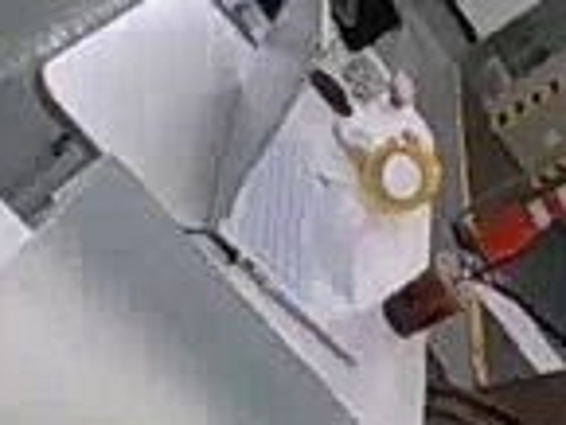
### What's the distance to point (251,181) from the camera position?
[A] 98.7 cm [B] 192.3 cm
A

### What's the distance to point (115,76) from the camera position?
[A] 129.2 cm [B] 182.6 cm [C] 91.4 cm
C

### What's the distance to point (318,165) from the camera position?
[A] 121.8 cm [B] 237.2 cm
A

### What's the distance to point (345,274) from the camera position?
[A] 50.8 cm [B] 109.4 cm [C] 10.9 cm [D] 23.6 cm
B

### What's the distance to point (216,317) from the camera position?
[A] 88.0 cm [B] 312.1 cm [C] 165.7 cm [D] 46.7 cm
D

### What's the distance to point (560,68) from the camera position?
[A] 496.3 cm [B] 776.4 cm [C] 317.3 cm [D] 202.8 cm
B

